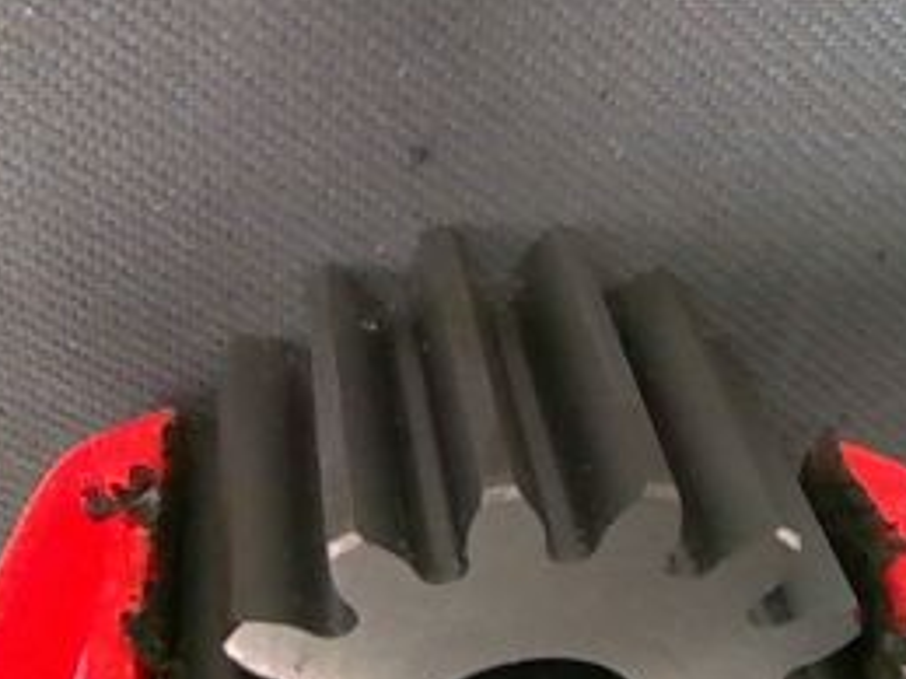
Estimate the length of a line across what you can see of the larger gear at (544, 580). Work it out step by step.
Real span ~ 3.8 cm
Opposite edges: (190, 573), (844, 587)
Span in pixels = sqrt((844 - 190)**2 + (587 - 573)**2) = 654 px
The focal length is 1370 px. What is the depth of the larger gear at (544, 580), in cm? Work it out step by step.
Distance = focal length * real span / span in pixels = 1370 * 3.8 / 654 = 8.0 cm
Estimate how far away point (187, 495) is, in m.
0.09
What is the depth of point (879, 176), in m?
0.10
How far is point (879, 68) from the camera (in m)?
0.09
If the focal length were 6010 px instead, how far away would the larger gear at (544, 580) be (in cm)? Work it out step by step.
Distance = focal length * real span / span in pixels = 6010 * 3.8 / 654 = 34.9 cm
